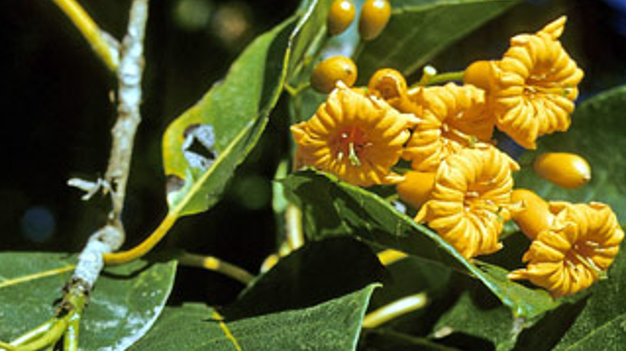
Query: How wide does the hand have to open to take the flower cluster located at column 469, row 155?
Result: 8.3 centimetres
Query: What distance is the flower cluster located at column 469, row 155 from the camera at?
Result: 37.0 centimetres
